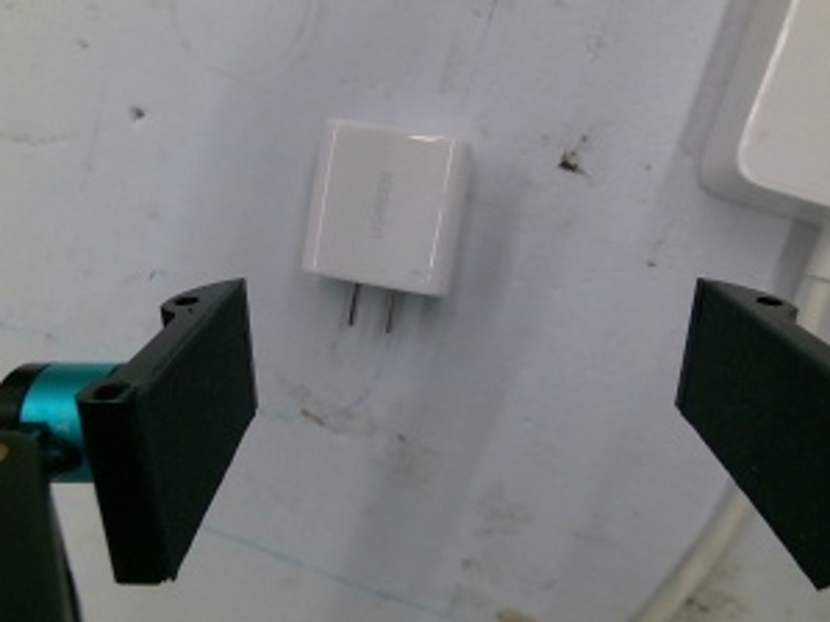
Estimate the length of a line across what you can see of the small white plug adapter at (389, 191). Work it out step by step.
True size ~ 5.0 cm
Opposite edges: (375, 285), (399, 128)
Size in the image = sqrt((399 - 375)**2 + (285 - 128)**2) = 159 px
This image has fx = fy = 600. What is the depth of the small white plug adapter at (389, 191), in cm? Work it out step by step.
Depth = focal length * true size / size in the image = 600 * 5.0 / 159 = 18.9 cm
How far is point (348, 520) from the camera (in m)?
0.220
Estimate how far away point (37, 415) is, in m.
0.077
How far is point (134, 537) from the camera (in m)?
0.074
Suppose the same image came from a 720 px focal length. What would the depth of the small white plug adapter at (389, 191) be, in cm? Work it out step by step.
Depth = focal length * true size / size in the image = 720 * 5.0 / 159 = 22.6 cm
